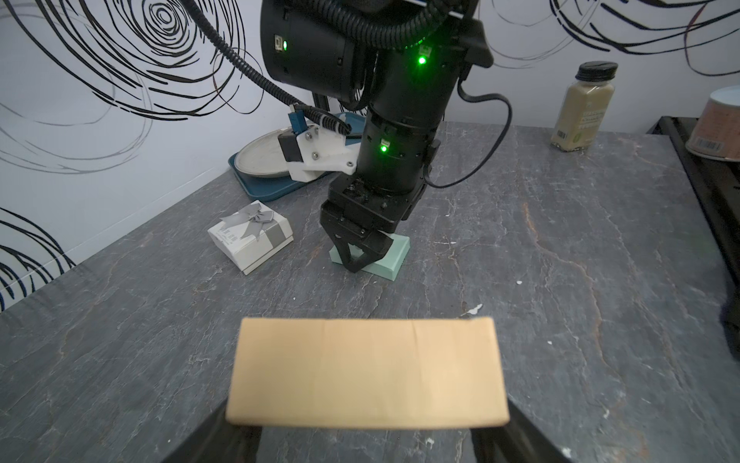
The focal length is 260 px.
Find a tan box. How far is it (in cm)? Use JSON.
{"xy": [366, 369], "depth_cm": 7.3}
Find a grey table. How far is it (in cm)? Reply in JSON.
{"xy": [561, 281], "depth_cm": 25.1}
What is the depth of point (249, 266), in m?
0.312
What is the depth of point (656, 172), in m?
0.345
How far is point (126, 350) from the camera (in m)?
0.262
